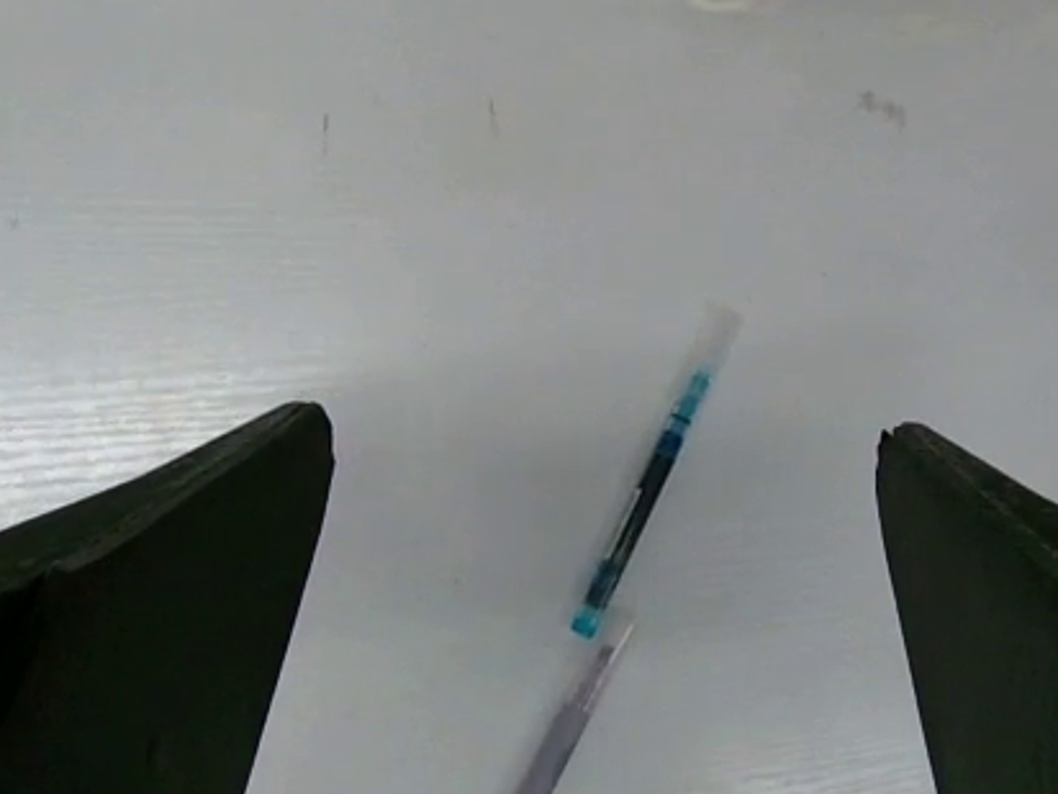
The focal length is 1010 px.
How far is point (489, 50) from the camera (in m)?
0.405
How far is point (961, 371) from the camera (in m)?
0.449
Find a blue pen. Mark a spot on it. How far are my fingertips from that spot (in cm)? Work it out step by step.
Where the fingertips would meet: pixel (598, 436), depth ≈ 14.9 cm
Blue pen: pixel (710, 350), depth ≈ 41.7 cm
Ahead = object depth − fingertip depth = 41.7 − 14.9 = 26.8 cm
Right of the fingertips ≈ 3.5 cm
Down from the fingertips ≈ -0.5 cm
Total distance = √(ahead² + right² + down²) = √(26.8² + 3.5² + (-0.5)²) = 27.0 cm
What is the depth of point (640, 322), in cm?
41.0
